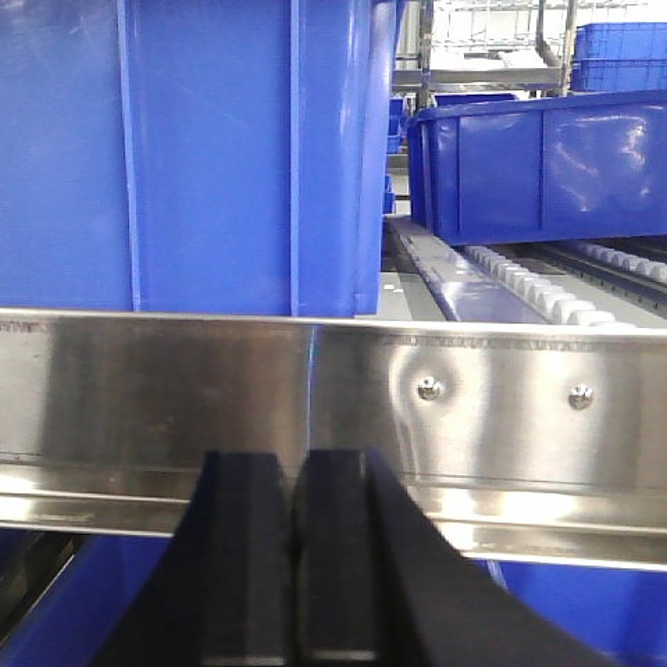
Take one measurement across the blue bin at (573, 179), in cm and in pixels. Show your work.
Real span ≈ 16.3 cm
Endpoints: (569, 98), (576, 238)
Apparent span = √((576 − 569)² + (238 − 98)²) = 140 px
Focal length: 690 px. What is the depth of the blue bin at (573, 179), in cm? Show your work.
Distance from the camera = focal length × real span ÷ apparent span = 690 × 16.3 ÷ 140 = 80.3 cm
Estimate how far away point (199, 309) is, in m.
0.293
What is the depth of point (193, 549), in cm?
8.8
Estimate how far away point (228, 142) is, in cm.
27.1
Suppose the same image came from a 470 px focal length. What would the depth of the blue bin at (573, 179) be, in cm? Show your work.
Distance from the camera = focal length × real span ÷ apparent span = 470 × 16.3 ÷ 140 = 54.7 cm
